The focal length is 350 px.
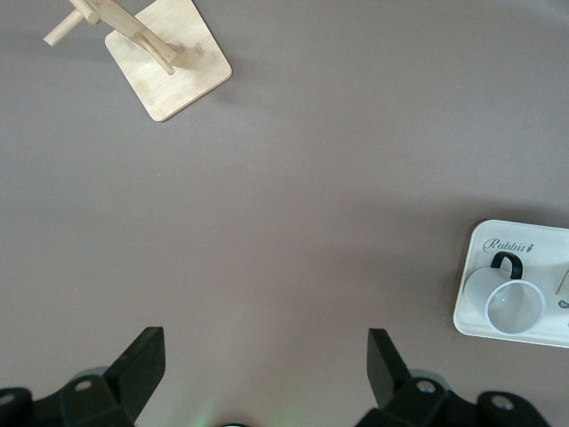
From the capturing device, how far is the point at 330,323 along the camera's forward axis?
65.2 centimetres

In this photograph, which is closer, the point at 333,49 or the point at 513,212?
the point at 333,49

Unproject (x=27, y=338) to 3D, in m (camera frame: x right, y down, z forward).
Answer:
(-0.519, 0.241, 0.681)

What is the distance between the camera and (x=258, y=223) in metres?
0.62

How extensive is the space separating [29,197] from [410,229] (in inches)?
27.49

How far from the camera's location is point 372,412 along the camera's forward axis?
0.284 feet

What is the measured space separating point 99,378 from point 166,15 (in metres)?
0.61

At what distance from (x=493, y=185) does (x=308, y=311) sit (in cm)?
39.9

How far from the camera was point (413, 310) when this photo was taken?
64.2cm

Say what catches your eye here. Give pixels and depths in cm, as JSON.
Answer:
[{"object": "tray", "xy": [470, 306], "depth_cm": 63.0}, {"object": "cup", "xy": [510, 304], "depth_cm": 59.3}]

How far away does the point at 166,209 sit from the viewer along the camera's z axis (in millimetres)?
625

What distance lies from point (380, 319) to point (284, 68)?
0.48 metres

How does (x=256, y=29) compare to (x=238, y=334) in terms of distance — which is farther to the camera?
(x=238, y=334)

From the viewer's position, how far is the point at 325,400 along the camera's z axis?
26.82 inches

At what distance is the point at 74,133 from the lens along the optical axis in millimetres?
608

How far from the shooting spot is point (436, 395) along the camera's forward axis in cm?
10.1

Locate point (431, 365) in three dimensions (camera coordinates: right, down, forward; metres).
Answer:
(0.278, 0.285, 0.660)

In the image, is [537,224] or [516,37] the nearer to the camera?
[516,37]
